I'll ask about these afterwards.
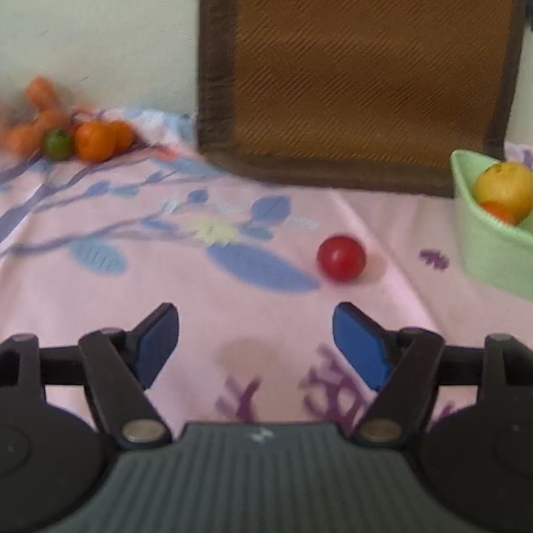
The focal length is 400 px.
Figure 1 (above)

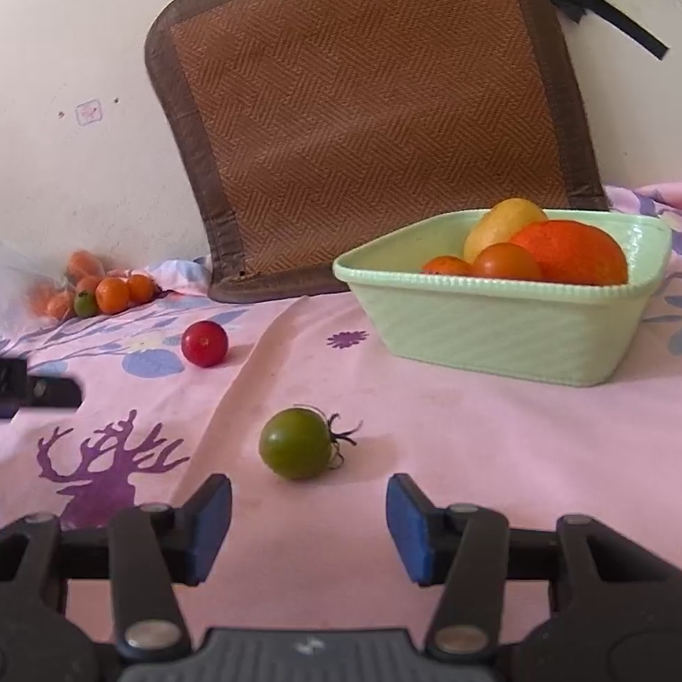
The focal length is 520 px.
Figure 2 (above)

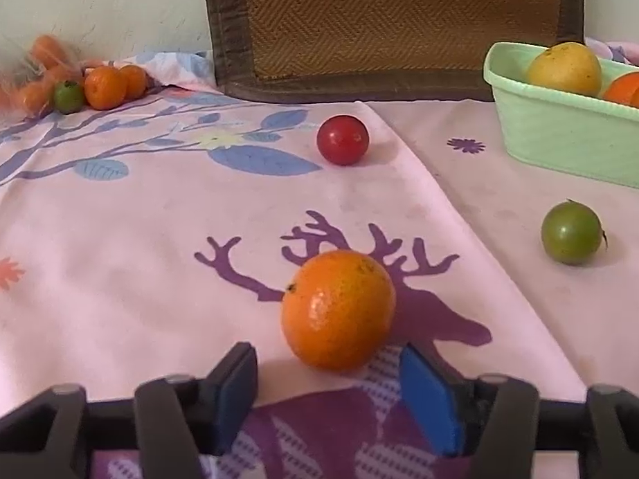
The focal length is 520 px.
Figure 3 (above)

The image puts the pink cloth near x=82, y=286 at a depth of 19.6 cm.
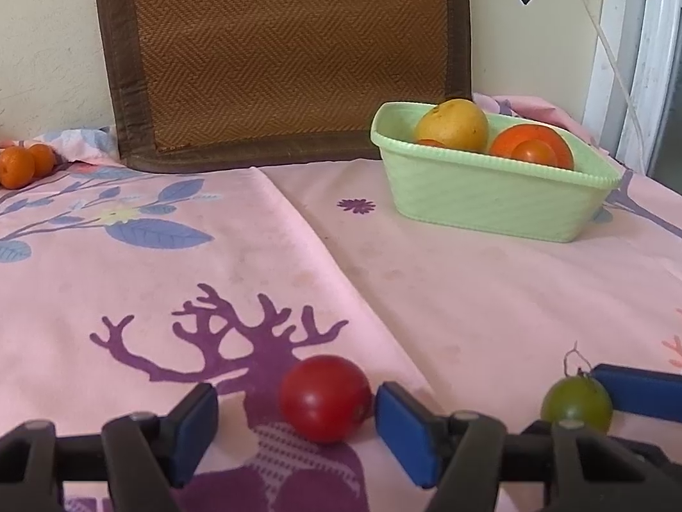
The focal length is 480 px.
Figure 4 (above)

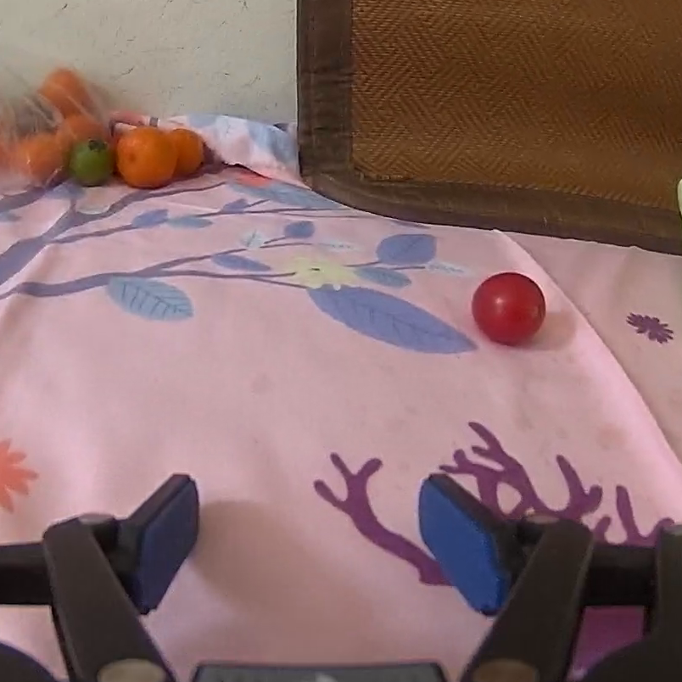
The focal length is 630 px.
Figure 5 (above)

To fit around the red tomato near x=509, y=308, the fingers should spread 3.0 cm.
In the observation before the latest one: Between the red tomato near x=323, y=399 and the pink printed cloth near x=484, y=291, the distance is 13.0 cm.
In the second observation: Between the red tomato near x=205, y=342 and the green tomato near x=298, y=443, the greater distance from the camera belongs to the red tomato.
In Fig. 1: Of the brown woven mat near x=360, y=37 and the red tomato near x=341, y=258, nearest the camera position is the red tomato.
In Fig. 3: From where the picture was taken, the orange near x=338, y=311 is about 14.9 cm away.
